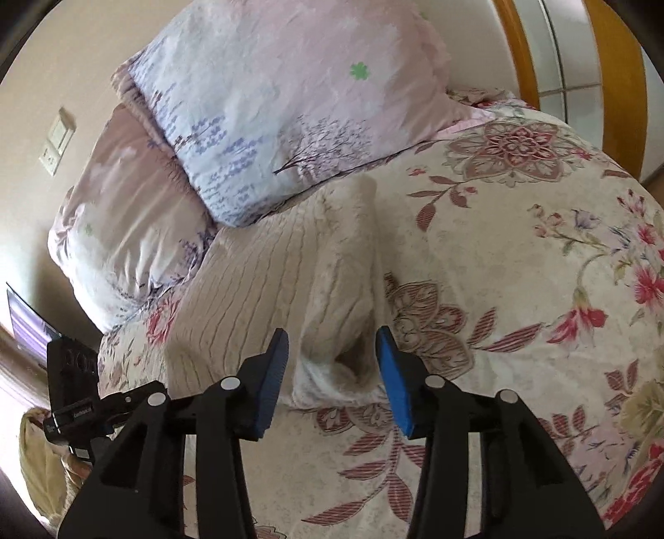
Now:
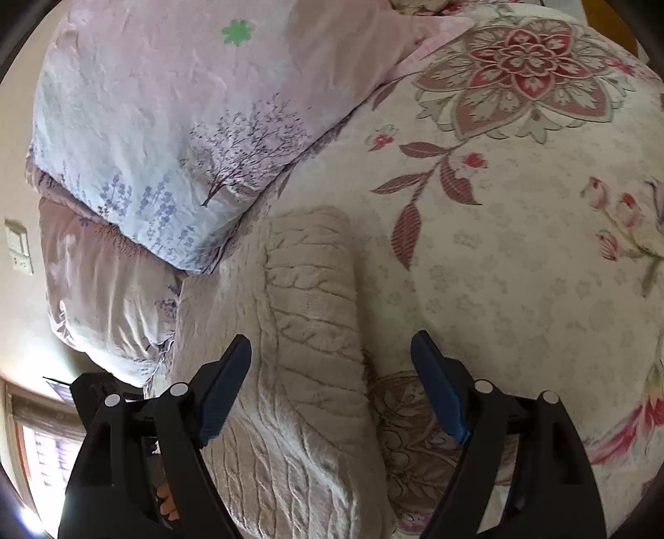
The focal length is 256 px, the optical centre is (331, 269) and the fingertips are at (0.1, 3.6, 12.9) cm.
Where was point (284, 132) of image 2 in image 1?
[357, 146]
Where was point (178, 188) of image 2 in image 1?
[265, 151]
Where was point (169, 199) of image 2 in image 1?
[252, 156]
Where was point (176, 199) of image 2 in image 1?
[258, 158]
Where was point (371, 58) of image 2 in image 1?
[425, 121]
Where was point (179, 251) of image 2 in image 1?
[230, 201]
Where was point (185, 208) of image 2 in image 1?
[259, 169]
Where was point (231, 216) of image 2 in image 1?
[288, 191]
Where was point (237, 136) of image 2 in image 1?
[327, 135]
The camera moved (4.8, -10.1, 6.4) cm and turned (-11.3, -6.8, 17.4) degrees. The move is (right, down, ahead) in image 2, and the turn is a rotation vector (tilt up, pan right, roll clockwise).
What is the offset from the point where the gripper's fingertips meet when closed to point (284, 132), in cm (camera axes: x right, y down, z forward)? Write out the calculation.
Same point in image 1: (357, 146)
Lens distortion: noticeable, but triangulation still works here
Corrected for the turn = (357, 146) rotated by (11.3, 6.8, -17.4) degrees = (341, 68)
Shift in y = 68 - 132 = -64 px
Pixels from centre = 68 - 269 = -201 px
Depth = (focal length * move down - pixels from centre * move ahead) / shift = (256 * (-10.1) - (-201) * 6.4) / (-64) = (-2585.6 - (-1286.4)) / (-64) = -1299.2 / (-64) = 20.3 cm
Right of the camera ≈ -4.2 cm
Down from the camera ≈ -12.4 cm
From the fingertips = (right, down, depth) - fingertips = (-4.2, -12.4, 20.3) - (0.1, 3.6, 12.9) = (-4.3, -16.0, 7.4) cm
Would the fingertips close on that exact spot? no
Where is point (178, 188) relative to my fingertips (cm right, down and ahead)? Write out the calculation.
Same point in image 1: (265, 151)
Lens distortion: noticeable, but triangulation still works here
Corrected for the turn = (265, 151) rotated by (11.3, 6.8, -17.4) degrees = (248, 113)
Shift in y = 113 - 188 = -75 px
Pixels from centre = 113 - 269 = -156 px
Depth = (focal length * move down - pixels from centre * move ahead) / shift = (256 * (-10.1) - (-156) * 6.4) / (-75) = (-2585.6 - (-998.4)) / (-75) = -1587.2 / (-75) = 21.2 cm
Right of the camera ≈ -15.2 cm
Down from the camera ≈ -8.1 cm
From the fingertips = (right, down, depth) - fingertips = (-15.2, -8.1, 21.2) - (0.1, 3.6, 12.9) = (-15.3, -11.7, 8.3) cm
Would the fingertips close on that exact spot? no
